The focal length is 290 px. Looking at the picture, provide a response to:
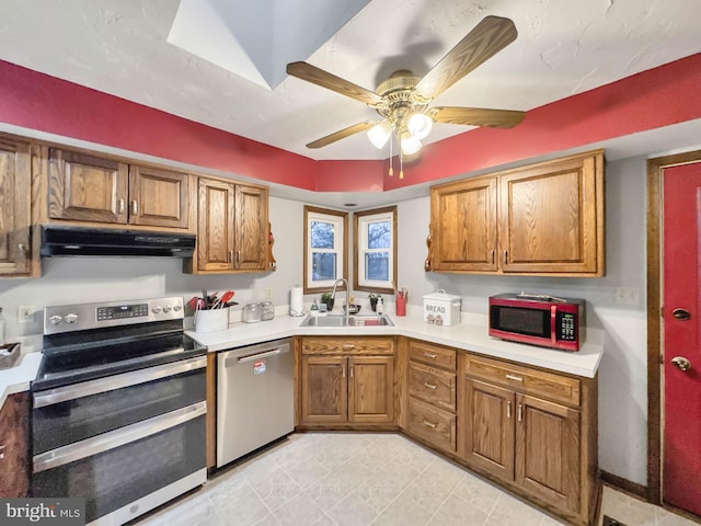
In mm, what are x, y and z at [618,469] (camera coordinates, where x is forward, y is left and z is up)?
(1933, -1773, -1367)

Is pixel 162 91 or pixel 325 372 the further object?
pixel 325 372

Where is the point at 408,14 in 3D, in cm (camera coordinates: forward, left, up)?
(115, -23, 98)

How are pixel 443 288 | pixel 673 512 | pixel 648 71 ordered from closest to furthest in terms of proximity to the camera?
1. pixel 648 71
2. pixel 673 512
3. pixel 443 288

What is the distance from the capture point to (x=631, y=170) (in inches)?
74.5

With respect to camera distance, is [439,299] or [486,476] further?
[439,299]

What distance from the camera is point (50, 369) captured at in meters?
1.51

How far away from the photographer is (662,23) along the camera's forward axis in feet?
3.84

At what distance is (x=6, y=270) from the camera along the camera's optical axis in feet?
5.12

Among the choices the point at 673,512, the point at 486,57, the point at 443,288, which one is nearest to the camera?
the point at 486,57

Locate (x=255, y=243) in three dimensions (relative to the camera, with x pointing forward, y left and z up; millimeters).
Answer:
(2553, 829, 168)

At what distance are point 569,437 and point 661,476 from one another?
2.54ft

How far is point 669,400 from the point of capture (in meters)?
1.77

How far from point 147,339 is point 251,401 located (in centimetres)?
86

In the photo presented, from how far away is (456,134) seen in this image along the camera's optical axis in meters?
2.24

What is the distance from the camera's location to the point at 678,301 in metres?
1.75

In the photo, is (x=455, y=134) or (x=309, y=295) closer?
(x=455, y=134)

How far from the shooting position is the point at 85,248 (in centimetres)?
170

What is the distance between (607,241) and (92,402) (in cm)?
325

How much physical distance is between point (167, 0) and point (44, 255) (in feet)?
5.13

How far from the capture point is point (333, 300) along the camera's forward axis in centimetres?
321

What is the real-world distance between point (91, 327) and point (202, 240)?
89 cm

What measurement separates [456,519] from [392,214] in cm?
255
